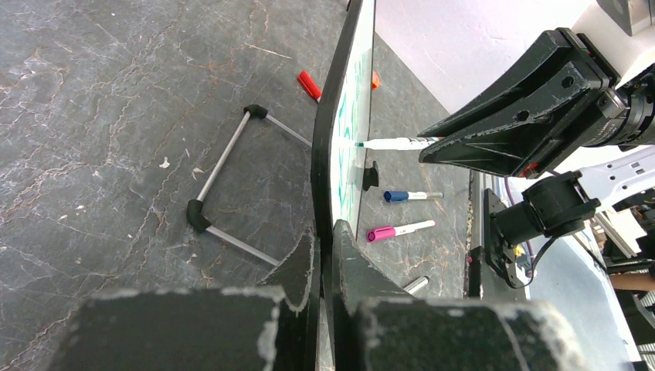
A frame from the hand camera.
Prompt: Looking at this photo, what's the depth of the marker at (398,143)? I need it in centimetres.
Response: 26.5 centimeters

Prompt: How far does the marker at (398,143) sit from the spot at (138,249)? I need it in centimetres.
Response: 19.9 centimeters

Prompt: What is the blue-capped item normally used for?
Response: writing or drawing

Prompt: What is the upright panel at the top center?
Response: It is a whiteboard with a black frame, seen nearly edge-on.

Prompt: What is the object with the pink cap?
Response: a marker pen

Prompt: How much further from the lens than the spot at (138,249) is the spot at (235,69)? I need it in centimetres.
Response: 14.5 centimeters

